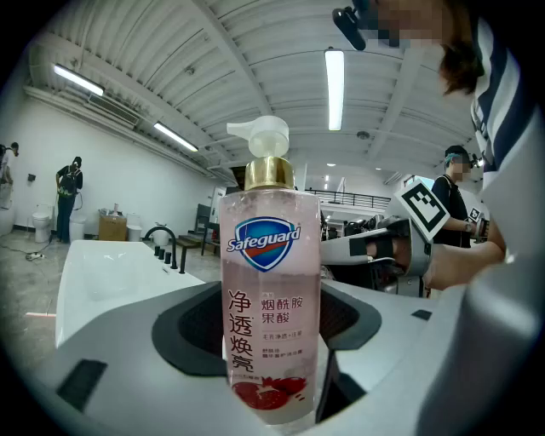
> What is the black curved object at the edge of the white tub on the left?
It is a faucet.
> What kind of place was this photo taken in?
A large indoor workspace with white walls
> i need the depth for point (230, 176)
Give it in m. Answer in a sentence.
Seen from the camera, point (230, 176) lies at a depth of 4.51 metres.
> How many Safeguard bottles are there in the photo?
There is one Safeguard bottle.
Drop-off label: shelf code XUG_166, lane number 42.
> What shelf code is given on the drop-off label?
The shelf code is XUG_166.
